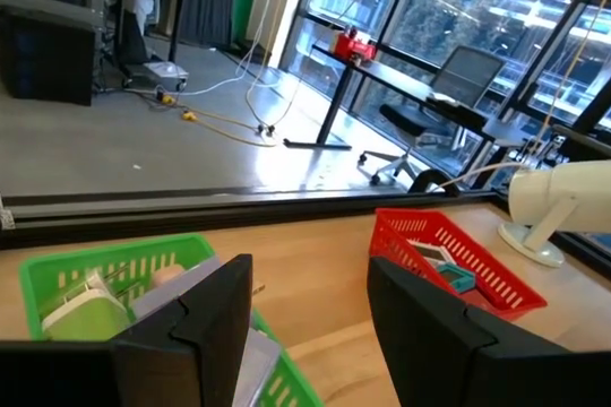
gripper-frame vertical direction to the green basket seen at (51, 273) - down
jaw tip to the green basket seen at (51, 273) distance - 17.2 centimetres
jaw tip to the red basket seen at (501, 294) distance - 35.6 centimetres
